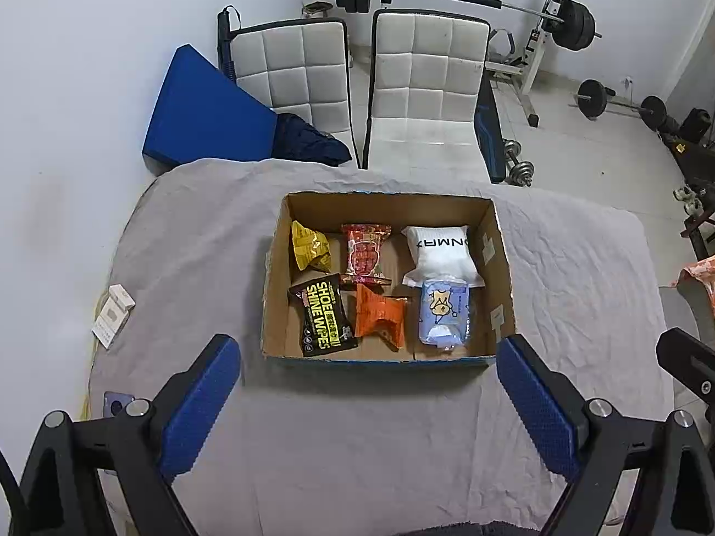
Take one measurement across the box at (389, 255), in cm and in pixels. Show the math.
True span ≈ 25.5 cm
Edges: (388, 362), (390, 193)
Span in the image = √((390 - 388)² + (362 - 193)²) = 169 px
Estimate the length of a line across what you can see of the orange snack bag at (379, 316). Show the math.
True span ≈ 7.2 cm
Edges: (355, 315), (403, 318)
Span in the image = √((403 - 355)² + (318 - 315)²) = 48 px
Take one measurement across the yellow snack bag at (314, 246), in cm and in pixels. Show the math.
True span ≈ 5.5 cm
Edges: (292, 246), (328, 246)
Span in the image = 328 - 292 = 36 px
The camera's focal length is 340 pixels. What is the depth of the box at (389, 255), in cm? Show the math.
Distance = focal length × true span / span in the image = 340 × 25.5 / 169 = 51.3 cm
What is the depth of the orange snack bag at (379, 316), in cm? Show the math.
Distance = focal length × true span / span in the image = 340 × 7.2 / 48 = 51.0 cm
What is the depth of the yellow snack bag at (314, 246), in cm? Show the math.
Distance = focal length × true span / span in the image = 340 × 5.5 / 36 = 51.9 cm
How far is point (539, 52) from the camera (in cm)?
166.0
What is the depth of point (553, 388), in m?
0.076
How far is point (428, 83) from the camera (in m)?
1.068
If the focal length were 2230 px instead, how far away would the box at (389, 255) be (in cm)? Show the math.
Distance = focal length × true span / span in the image = 2230 × 25.5 / 169 = 336.5 cm
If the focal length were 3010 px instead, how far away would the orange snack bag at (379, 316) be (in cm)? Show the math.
Distance = focal length × true span / span in the image = 3010 × 7.2 / 48 = 451.5 cm
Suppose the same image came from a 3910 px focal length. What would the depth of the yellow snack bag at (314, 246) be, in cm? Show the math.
Distance = focal length × true span / span in the image = 3910 × 5.5 / 36 = 597.4 cm
